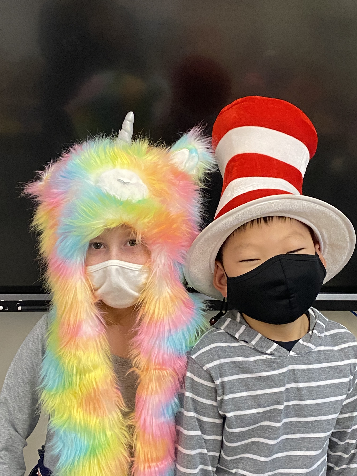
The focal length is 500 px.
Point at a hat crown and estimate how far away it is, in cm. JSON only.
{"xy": [262, 149], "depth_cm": 97.3}
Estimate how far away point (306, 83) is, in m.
1.28
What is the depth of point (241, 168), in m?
0.98
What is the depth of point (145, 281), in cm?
97.0
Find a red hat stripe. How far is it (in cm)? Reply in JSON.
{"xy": [266, 119], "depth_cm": 98.9}
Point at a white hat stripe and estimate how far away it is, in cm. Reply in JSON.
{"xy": [262, 146], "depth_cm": 97.3}
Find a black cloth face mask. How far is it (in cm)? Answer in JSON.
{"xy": [277, 288], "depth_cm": 92.2}
